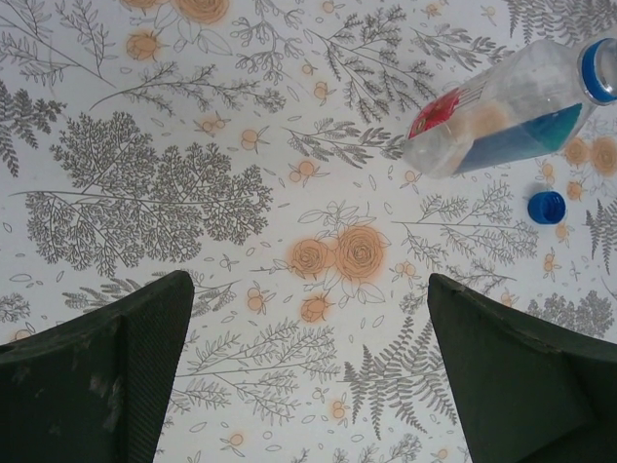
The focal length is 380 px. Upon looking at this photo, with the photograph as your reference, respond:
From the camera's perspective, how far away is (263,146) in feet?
0.920

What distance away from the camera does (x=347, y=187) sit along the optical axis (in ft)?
0.984

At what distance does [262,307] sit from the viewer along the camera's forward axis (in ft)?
0.912

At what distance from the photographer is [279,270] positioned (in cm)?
28.2

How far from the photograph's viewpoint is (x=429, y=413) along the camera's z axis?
319 mm

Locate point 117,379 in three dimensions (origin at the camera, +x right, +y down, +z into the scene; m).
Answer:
(-0.047, 0.037, 0.093)

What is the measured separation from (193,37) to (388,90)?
0.509 ft

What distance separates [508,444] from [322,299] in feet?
0.686

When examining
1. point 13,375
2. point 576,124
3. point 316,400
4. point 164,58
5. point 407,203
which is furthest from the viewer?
point 407,203

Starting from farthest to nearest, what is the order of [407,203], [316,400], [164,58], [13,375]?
[407,203] > [316,400] > [164,58] > [13,375]

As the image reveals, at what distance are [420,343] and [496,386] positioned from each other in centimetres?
23.8

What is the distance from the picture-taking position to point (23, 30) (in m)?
0.236

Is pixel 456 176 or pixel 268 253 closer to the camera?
pixel 268 253

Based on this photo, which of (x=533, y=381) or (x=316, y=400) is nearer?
(x=533, y=381)

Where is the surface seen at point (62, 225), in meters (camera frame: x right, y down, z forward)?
(-0.157, -0.004, 0.240)

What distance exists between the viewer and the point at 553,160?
36.6 cm

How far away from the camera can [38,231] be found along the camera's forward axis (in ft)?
0.774

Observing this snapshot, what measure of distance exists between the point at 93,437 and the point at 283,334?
0.203 metres

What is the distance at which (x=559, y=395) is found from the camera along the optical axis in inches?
2.67

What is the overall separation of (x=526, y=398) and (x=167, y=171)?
0.243 meters

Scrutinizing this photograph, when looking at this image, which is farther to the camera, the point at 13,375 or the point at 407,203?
the point at 407,203

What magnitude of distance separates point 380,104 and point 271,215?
129mm

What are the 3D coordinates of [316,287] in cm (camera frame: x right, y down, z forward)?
(0.6, 4.2, 29.1)
